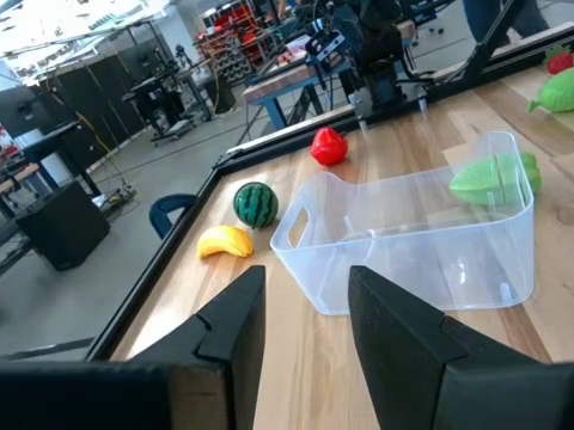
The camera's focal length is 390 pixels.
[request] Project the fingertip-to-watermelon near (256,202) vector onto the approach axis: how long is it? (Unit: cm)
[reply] Estimated 39.9 cm.
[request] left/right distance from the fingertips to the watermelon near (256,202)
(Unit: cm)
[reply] My estimate is 4.2 cm to the left.
